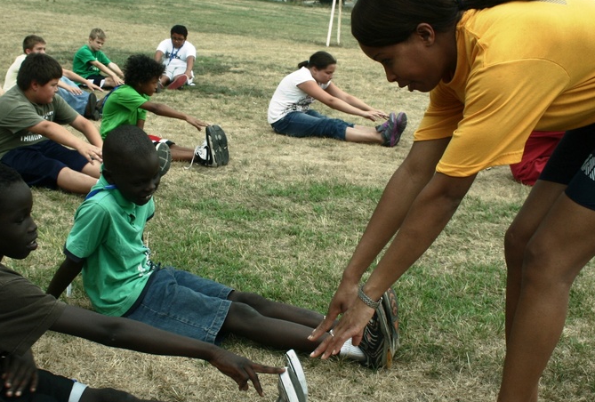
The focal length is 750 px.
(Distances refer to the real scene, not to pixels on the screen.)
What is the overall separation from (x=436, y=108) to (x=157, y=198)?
3394 millimetres

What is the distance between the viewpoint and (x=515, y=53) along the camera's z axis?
200cm

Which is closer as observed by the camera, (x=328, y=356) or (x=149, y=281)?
(x=328, y=356)

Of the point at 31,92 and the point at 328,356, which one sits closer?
the point at 328,356

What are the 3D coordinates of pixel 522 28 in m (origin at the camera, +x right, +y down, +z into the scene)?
(0.61, -0.47, 2.04)

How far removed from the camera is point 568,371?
3305 mm

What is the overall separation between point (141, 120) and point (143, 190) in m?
3.29

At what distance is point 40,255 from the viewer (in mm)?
4355

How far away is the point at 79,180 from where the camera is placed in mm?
5570

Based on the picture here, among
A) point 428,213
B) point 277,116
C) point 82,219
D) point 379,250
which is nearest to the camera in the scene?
point 428,213

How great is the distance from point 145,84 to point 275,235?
211 centimetres

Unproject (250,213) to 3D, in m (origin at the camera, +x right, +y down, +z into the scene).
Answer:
(-0.34, 0.09, 5.41)

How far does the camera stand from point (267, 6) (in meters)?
41.3

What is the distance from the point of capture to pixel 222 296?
3586mm

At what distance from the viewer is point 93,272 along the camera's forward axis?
3.37m

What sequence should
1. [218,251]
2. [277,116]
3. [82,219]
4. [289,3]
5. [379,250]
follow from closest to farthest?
1. [379,250]
2. [82,219]
3. [218,251]
4. [277,116]
5. [289,3]

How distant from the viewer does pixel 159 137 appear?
748 centimetres

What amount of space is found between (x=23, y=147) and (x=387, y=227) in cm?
397

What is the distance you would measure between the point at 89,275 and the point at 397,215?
151 cm

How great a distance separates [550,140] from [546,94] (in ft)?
14.3

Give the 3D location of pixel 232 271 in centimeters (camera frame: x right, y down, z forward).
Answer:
(-36, 40, 423)

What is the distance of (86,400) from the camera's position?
2.68m

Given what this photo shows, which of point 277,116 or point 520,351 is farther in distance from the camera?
point 277,116
